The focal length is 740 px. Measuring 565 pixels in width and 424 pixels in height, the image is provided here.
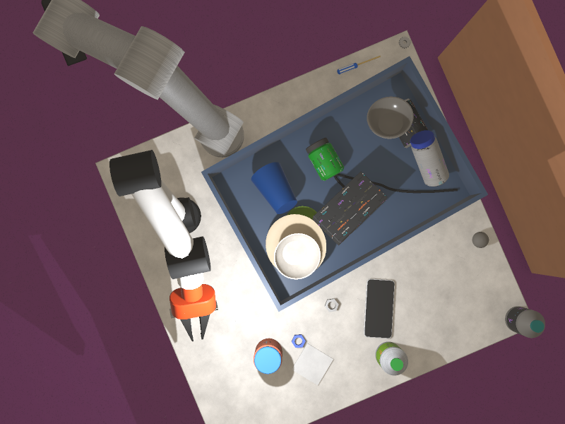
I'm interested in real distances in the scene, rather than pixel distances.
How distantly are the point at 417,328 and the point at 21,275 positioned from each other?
155.8 centimetres

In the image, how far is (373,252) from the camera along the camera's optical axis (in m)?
1.87

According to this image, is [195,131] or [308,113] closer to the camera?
[308,113]

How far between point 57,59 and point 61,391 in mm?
1241

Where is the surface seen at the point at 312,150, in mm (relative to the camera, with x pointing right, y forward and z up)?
(78, 1923, 158)

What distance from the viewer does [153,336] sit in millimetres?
2765

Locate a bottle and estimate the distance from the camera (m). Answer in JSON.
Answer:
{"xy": [525, 321], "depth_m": 1.844}

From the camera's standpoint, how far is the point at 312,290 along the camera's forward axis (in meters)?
1.85

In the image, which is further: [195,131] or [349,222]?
[195,131]

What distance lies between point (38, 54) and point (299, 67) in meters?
0.98

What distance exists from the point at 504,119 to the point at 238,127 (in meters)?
0.97

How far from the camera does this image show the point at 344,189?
188.6 centimetres

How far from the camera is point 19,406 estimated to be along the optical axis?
2758 millimetres

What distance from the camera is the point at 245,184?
197.8 centimetres

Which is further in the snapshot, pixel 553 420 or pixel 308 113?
pixel 553 420

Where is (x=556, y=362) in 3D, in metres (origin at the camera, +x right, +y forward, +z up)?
(1.016, 2.759, -0.557)

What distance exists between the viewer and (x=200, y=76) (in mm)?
2795

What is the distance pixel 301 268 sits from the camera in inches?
75.61
